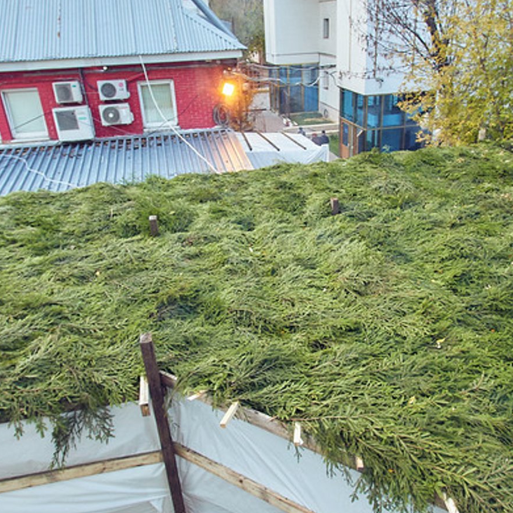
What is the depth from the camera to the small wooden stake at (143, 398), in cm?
248.0
